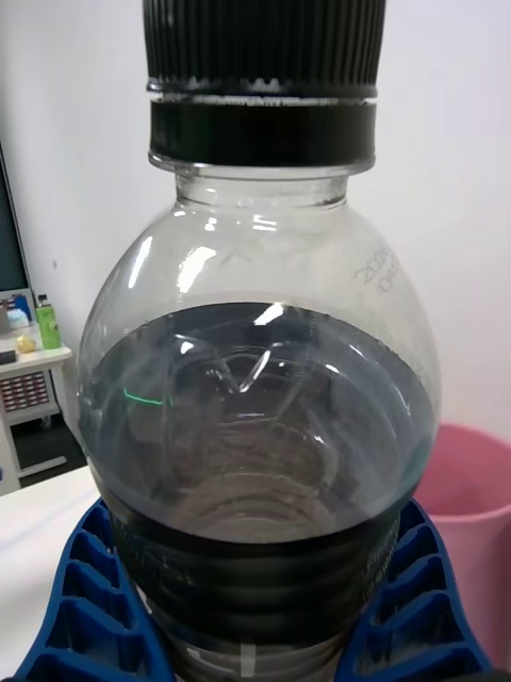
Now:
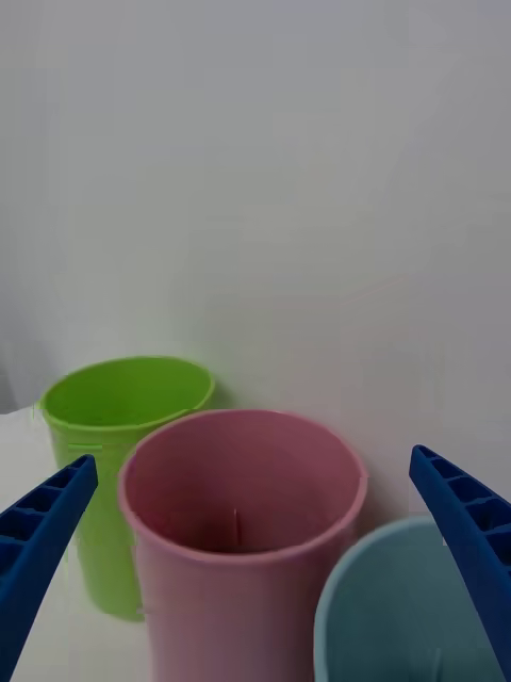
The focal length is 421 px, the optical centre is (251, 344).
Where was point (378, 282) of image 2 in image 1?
out of view
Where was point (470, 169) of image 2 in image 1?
out of view
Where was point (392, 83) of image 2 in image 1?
out of view
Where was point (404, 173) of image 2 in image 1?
out of view
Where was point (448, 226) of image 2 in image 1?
out of view
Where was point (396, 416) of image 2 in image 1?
out of view
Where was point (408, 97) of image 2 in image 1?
out of view
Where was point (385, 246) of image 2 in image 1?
out of view
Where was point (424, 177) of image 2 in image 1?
out of view
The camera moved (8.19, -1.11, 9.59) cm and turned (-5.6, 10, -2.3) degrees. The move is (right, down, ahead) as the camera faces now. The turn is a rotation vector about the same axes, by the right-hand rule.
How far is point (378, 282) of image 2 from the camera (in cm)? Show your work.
Same point in image 1: out of view, so can't triangulate
Depth by eye ~ 29.1 cm
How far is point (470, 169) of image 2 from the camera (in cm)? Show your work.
Same point in image 1: out of view, so can't triangulate
Depth by eye ~ 23.3 cm
